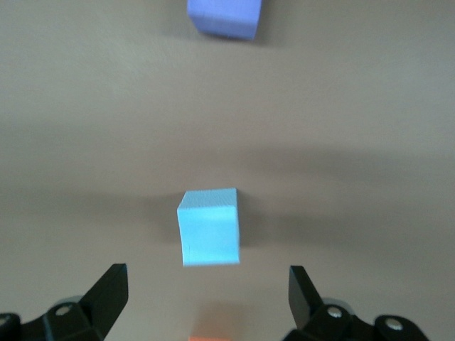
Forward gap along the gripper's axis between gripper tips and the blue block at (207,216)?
about 112 millimeters

